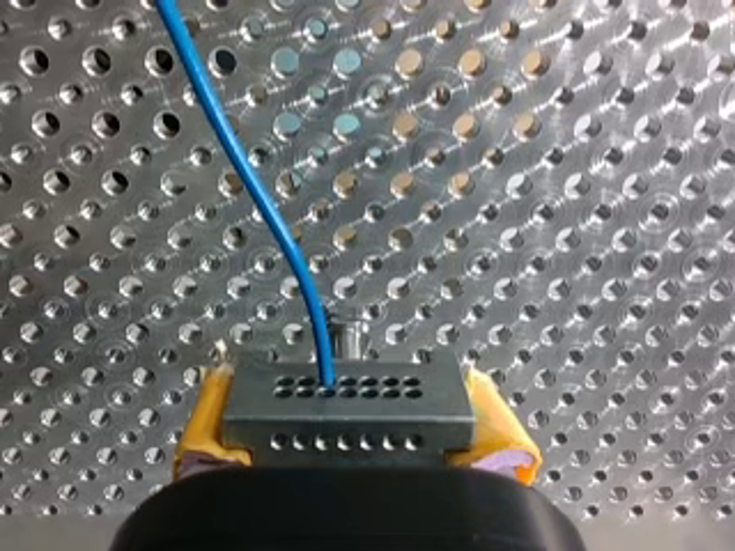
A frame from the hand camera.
1. camera to the point at <56, 324> distance pls
Measure in inches. No need to be exact.
10 inches
2. Is the point at <31, 336> less than 20 inches away from where the picture was taken?
yes
3. For this image, is the camera closer to the point at <127, 150> or not, when compared with the point at <612, 487>?
yes
